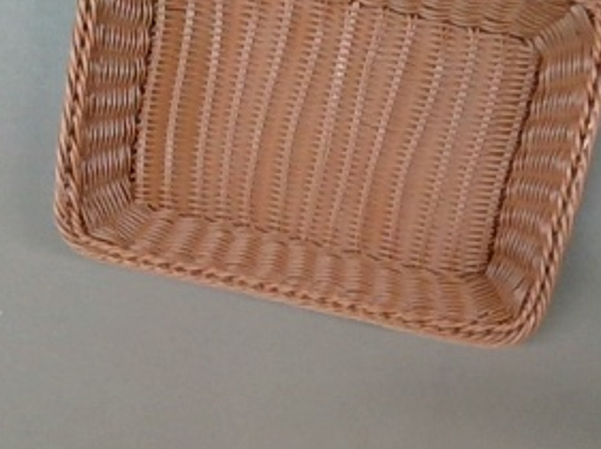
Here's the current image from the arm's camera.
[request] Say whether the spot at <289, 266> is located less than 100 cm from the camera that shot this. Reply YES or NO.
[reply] YES.
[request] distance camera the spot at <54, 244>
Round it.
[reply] Approximately 64 cm.
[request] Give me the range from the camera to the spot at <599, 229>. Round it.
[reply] Approximately 61 cm.
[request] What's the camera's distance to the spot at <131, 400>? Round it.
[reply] Approximately 65 cm.
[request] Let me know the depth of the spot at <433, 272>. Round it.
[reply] Approximately 62 cm.
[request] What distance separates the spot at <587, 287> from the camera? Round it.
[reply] Approximately 62 cm.
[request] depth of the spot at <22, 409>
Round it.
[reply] Approximately 66 cm.
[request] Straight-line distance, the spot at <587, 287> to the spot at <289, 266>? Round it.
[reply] Approximately 22 cm.
